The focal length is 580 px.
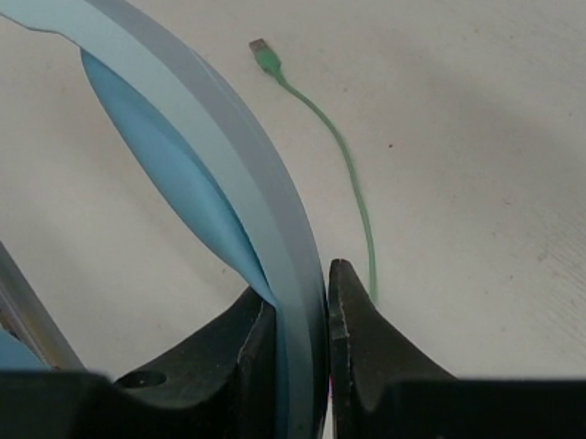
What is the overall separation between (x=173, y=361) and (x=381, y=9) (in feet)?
1.273

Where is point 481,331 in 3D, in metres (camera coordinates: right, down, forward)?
(0.114, 0.068, 0.343)

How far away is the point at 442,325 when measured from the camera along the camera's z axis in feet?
1.160

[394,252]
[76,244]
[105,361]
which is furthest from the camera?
[76,244]

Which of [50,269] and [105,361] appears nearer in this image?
[105,361]

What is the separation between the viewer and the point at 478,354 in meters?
0.340

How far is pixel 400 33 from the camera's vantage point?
411 mm

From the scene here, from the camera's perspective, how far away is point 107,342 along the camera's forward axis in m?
0.459

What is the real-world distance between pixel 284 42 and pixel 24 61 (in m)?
0.285

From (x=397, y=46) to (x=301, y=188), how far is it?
4.85 inches

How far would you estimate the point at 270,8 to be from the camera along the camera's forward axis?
466mm

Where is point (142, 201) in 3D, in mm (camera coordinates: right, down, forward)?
(-121, -15, 476)

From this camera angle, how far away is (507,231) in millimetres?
349

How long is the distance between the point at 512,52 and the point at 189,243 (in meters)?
0.269

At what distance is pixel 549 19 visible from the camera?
366 millimetres

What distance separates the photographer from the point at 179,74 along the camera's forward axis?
0.101 meters

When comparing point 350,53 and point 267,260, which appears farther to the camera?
point 350,53

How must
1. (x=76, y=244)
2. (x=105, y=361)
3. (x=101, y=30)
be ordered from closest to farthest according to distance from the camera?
1. (x=101, y=30)
2. (x=105, y=361)
3. (x=76, y=244)

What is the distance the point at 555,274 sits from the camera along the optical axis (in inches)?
13.06

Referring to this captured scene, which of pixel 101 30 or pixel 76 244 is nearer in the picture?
pixel 101 30

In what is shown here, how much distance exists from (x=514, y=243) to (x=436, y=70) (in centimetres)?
13.2

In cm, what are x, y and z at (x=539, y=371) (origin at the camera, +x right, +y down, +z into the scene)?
(14.2, 8.8, 32.5)
